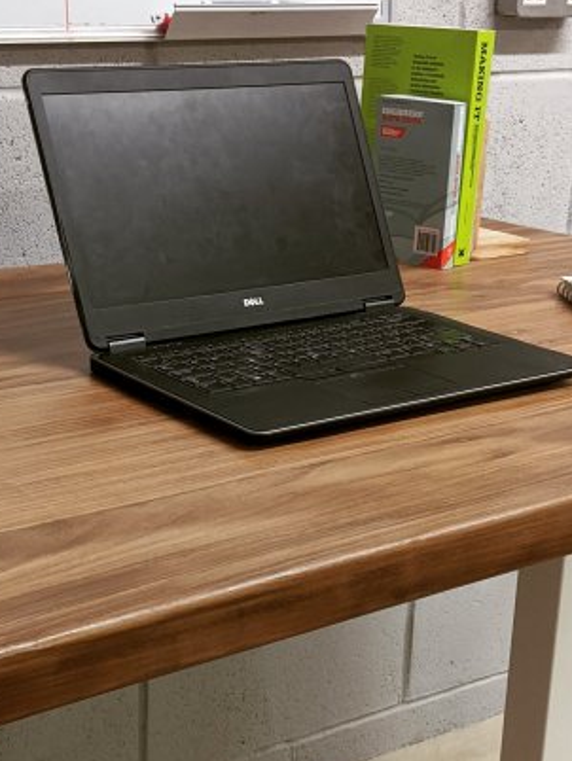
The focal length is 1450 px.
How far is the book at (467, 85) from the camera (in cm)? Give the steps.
Edge pixels: (452, 27), (433, 266)
True span ≈ 23.0 cm
Span in pixels = √((452 - 433)² + (266 - 27)²) = 240 px
Distance from the camera = focal length · true span / span in pixels = 1450 · 23.0 / 240 = 139.0 cm
